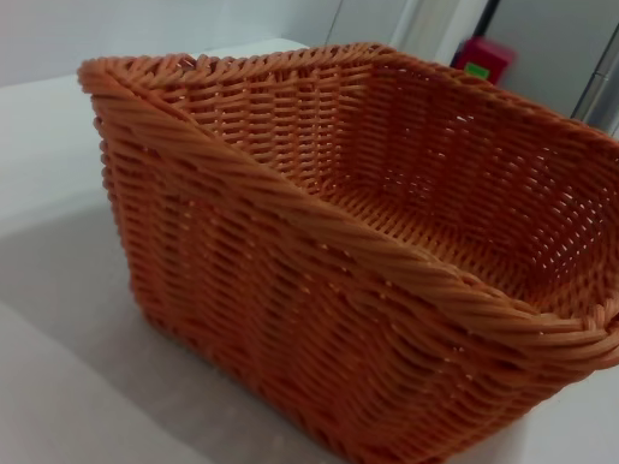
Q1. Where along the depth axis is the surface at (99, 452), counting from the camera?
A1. The distance between the lens and the surface at (99, 452) is 0.269 m.

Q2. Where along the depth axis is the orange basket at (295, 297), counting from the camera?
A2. The distance between the lens and the orange basket at (295, 297) is 0.265 m.

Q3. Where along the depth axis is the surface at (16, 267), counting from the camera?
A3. The distance between the lens and the surface at (16, 267) is 0.344 m.

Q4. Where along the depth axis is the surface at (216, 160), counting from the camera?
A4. The distance between the lens and the surface at (216, 160) is 0.250 m.

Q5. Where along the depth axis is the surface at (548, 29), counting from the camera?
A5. The distance between the lens and the surface at (548, 29) is 3.229 m.

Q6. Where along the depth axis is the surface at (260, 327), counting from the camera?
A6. The distance between the lens and the surface at (260, 327) is 0.287 m.

